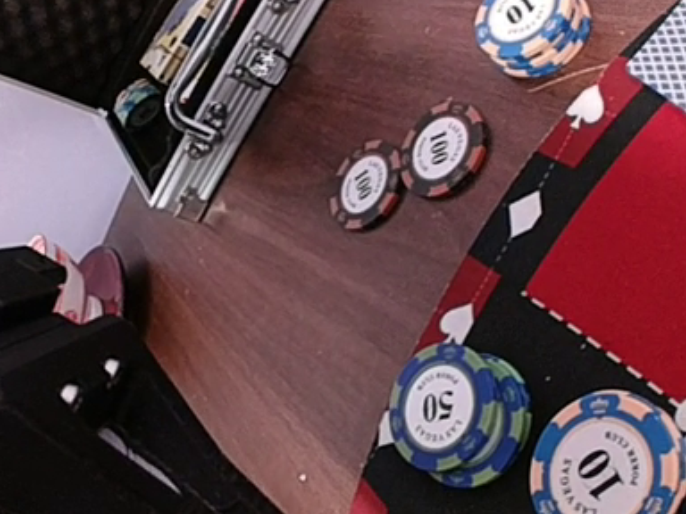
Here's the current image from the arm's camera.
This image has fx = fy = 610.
The range offset of the point at 165,54 beyond the point at 424,329 is 0.216 meters.
The range offset of the point at 24,240 beyond the point at 356,168 is 0.252 meters.
The range offset of the point at 347,291 beyond the point at 468,259 is 0.043 meters.
The distance from the camera to the point at 320,356 is 0.244 meters.
Between the point at 356,168 and the point at 24,240, the distance is 0.393 meters.
distance from the point at 468,259 to the point at 424,329 is roughly 0.028 meters
The point at 320,356 and the point at 347,291 sit about 0.028 meters from each other.
